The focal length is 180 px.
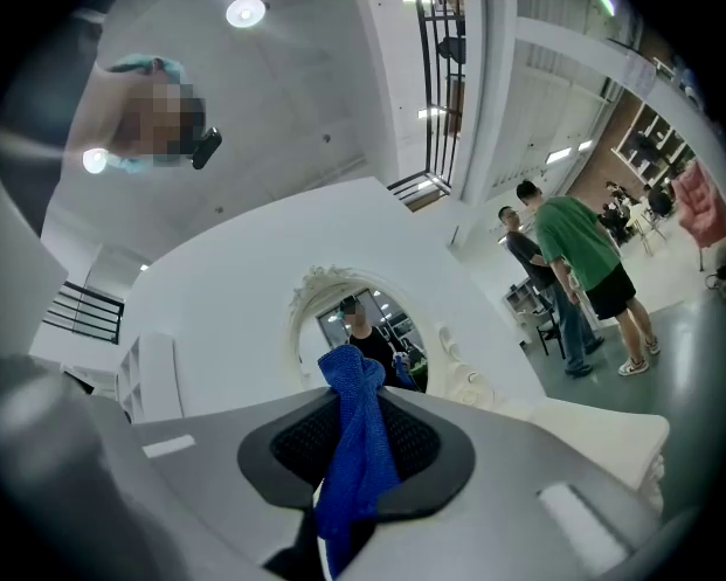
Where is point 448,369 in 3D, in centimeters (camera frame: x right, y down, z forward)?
(25.9, 23.8, 47.8)

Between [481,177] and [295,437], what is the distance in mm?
3123

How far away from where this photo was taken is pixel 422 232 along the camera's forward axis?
28.17 inches

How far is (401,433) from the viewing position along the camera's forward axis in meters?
0.069

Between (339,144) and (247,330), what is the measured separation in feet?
15.880

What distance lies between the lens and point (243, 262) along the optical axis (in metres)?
0.882

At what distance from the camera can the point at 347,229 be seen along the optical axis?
2.613 ft

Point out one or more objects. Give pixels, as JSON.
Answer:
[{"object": "cloth", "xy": [355, 443]}, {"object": "mirror", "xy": [366, 327]}]

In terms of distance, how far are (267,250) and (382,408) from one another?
0.980 m

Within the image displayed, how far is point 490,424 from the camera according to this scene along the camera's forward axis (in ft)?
0.165

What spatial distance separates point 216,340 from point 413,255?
40.33 inches

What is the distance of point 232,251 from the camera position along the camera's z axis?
3.135 feet

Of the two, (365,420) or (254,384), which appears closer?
(365,420)

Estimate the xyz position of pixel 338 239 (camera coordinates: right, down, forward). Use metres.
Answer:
(-0.111, -0.235, 0.785)

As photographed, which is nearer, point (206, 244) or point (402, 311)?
point (402, 311)

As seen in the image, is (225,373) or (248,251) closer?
(225,373)

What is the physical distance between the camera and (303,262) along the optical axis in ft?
2.541

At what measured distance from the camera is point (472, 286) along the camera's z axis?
22.96 inches
